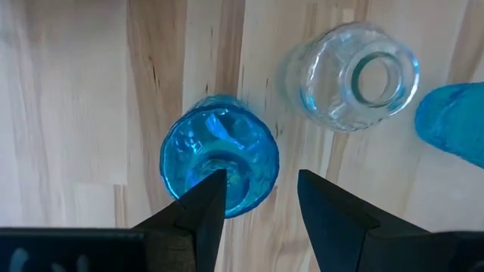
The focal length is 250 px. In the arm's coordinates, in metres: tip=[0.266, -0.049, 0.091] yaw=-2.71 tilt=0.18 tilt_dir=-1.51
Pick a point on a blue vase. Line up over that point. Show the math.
Blue vase: at (219, 138)
Spot straight below the gripper: (261, 169)
Offset right in the image ≈ -0.021 m
Offset up in the image ≈ 0.016 m
Image right, in the arm's axes = (cos(yaw), sin(yaw)) = (cos(-2.71), sin(-2.71)) = (-0.908, -0.418)
Image up, in the arm's axes = (-sin(yaw), cos(yaw)) = (0.418, -0.908)
Move = offset right × image right + offset up × image up = -0.021 × (-0.908, -0.418) + 0.016 × (0.418, -0.908) = (0.026, -0.006) m
Goal = tip + move = (0.266, -0.049) + (0.026, -0.006) = (0.292, -0.055) m
Length of the move = √(0.026² + (-0.006)²) = 0.027 m
Lined up before the move (within 0.02 m)? 0.027 ≥ 0.02, so no
